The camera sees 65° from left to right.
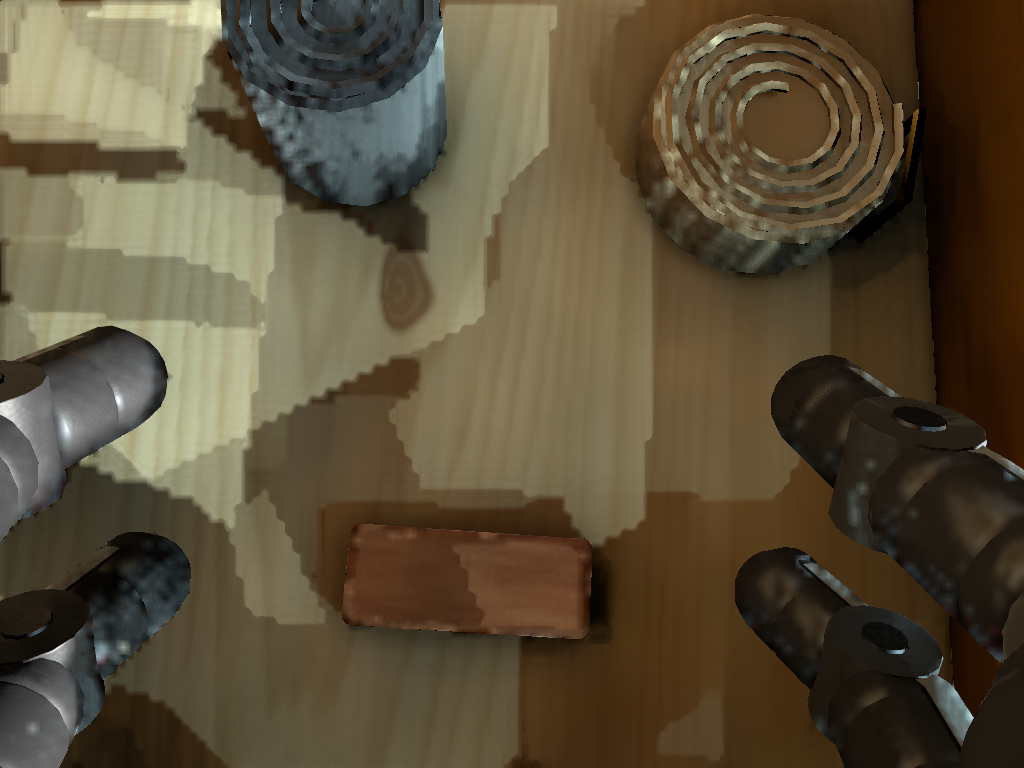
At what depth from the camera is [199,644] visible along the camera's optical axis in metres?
0.234

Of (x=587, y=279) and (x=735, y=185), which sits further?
(x=587, y=279)

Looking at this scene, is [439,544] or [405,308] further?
[405,308]

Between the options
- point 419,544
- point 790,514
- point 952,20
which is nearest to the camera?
point 419,544

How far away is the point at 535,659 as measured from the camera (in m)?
0.238

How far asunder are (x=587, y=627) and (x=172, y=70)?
22.8cm

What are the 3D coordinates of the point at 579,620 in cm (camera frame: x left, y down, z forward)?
(-1.9, 6.6, 22.6)

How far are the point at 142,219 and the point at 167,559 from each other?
0.165 meters

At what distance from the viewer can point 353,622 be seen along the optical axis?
223 mm

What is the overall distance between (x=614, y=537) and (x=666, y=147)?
0.395 ft

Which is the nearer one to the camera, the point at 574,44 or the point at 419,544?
the point at 419,544

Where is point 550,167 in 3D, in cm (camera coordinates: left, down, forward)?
(-1.3, -7.4, 27.4)

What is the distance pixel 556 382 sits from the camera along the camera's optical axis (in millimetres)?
257

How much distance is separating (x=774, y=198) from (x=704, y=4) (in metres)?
0.096

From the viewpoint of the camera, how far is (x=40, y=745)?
0.329 ft

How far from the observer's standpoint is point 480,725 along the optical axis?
233mm

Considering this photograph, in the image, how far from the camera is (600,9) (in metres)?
0.290

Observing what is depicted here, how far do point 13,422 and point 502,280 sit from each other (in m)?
0.181

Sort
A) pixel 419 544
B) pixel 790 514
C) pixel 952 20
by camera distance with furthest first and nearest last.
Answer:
pixel 952 20 > pixel 790 514 > pixel 419 544

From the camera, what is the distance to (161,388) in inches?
4.80

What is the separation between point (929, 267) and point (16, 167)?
0.307m

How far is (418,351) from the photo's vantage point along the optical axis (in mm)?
257

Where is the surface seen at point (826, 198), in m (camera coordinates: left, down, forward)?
(-0.095, -0.056, 0.243)
